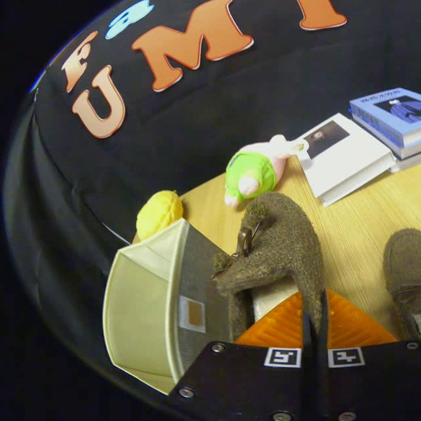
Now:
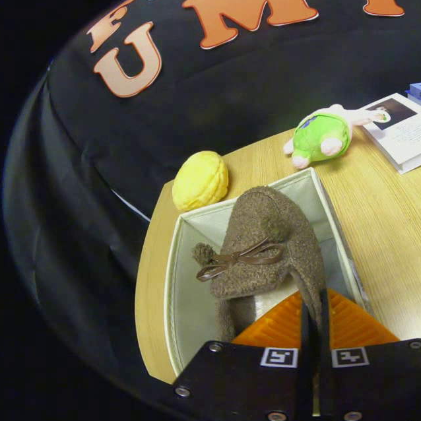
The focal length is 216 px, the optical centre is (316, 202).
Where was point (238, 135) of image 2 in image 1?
[199, 171]
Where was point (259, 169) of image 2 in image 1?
[208, 207]
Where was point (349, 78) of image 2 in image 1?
[295, 104]
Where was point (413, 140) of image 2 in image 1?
[339, 167]
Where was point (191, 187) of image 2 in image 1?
[148, 225]
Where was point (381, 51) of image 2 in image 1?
[324, 71]
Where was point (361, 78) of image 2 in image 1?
[308, 103]
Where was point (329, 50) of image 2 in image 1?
[270, 79]
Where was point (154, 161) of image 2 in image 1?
[134, 196]
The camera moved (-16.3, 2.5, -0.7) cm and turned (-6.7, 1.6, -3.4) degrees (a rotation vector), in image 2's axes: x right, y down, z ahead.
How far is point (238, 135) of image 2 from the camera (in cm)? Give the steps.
In image 1: (199, 171)
Lens distortion: too large to triangulate
Estimated depth ≈ 67.2 cm
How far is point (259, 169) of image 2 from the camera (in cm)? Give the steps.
In image 1: (208, 207)
Lens distortion: too large to triangulate
Estimated depth ≈ 54.9 cm
